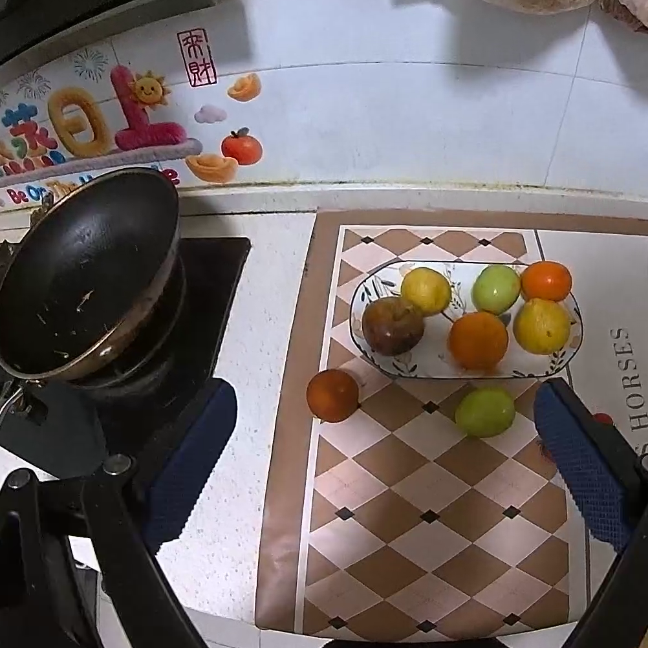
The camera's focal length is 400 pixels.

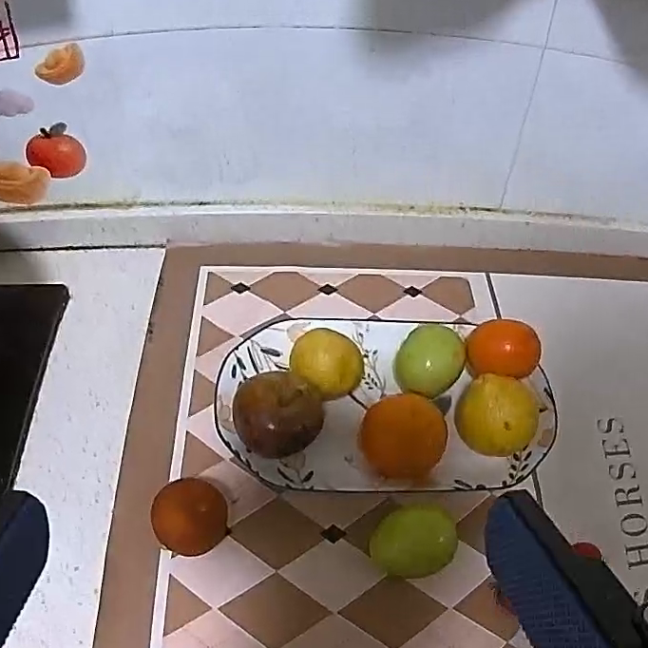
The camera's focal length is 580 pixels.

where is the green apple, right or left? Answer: Right
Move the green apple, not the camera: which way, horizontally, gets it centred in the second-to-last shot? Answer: Left
